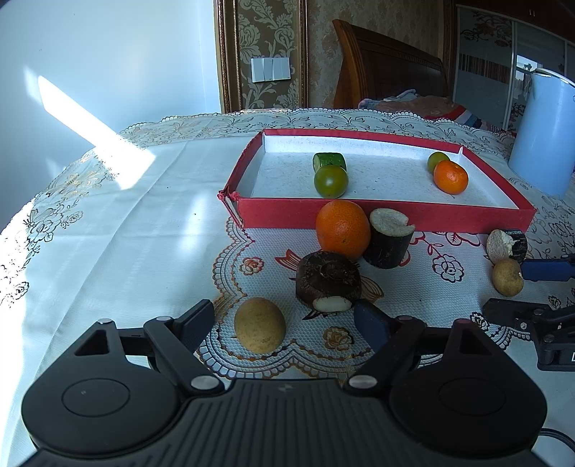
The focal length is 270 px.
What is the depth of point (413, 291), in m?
0.171
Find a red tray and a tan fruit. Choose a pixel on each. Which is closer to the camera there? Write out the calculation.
Red tray: pixel (443, 218), depth: about 20.5 cm
Tan fruit: pixel (260, 325), depth: about 13.1 cm
Comparison: 13.1 < 20.5
Answer: tan fruit
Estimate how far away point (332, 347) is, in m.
0.142
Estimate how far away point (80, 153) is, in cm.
59.4
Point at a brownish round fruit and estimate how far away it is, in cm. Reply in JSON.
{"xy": [507, 277], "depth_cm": 15.0}
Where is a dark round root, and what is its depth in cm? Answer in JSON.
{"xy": [328, 280], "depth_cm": 15.6}
